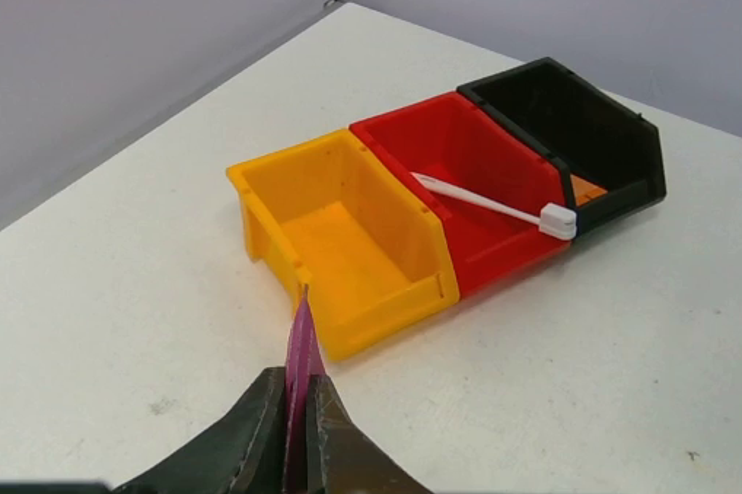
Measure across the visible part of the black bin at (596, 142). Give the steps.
True size ≈ 18.3 cm
Edges: (520, 66), (640, 208)
Apparent size = √((640 − 520)² + (208 − 66)²) = 186 px
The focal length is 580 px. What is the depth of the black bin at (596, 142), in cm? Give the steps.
Distance = focal length × true size / apparent size = 580 × 18.3 / 186 = 57.1 cm
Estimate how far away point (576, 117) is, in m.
0.57
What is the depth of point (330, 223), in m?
0.54
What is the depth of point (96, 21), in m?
0.56
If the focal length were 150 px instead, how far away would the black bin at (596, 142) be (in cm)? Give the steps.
Distance = focal length × true size / apparent size = 150 × 18.3 / 186 = 14.8 cm
